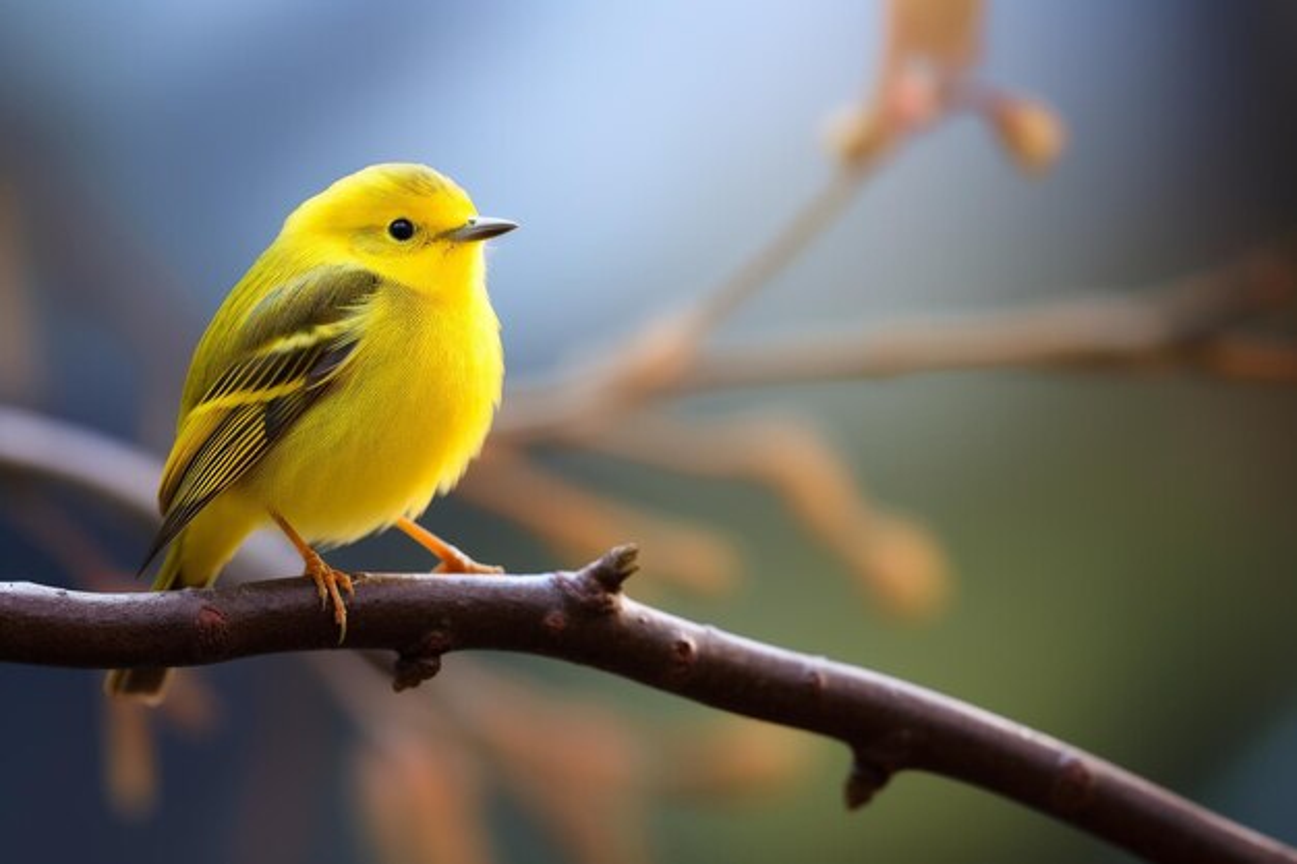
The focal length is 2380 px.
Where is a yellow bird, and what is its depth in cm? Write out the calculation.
Pixel: (334, 384)
Edge pixels: (143, 695), (458, 189)
Size in pixels = √((458 - 143)² + (695 - 189)²) = 596 px
Actual size ≈ 11.2 cm
Distance = focal length · actual size / size in pixels = 2380 · 11.2 / 596 = 44.7 cm
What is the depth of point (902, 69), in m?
0.514
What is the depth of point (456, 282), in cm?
44.5
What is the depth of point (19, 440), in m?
0.527
